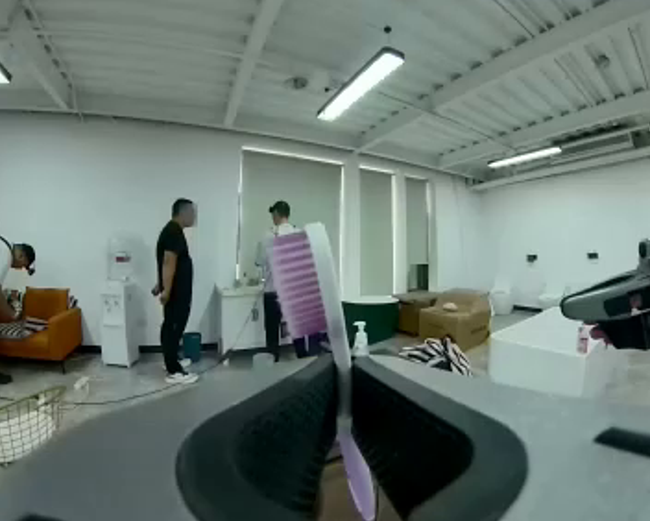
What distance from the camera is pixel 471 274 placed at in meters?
5.153

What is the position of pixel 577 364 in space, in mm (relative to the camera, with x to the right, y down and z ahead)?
(1478, 670, 1284)

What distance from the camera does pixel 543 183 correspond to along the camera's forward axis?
4.037 m

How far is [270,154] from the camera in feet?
11.494

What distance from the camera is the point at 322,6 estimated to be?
1409 mm

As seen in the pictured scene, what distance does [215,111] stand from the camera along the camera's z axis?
287.4 cm

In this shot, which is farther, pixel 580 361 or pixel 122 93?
pixel 122 93

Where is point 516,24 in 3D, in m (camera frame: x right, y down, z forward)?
(1.390, -1.671, 1.336)

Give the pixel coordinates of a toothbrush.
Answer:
(307, 287)

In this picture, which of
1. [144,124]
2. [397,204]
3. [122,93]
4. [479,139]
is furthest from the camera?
[397,204]

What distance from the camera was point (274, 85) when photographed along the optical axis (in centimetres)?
243.1

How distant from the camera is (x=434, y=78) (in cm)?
220.1

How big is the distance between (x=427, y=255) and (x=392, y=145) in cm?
204.8

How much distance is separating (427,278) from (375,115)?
9.770ft

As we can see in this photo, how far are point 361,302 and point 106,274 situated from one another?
293.5 cm

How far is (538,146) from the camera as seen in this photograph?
3488 millimetres

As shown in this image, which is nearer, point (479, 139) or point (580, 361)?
point (580, 361)

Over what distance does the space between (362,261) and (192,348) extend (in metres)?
2.537
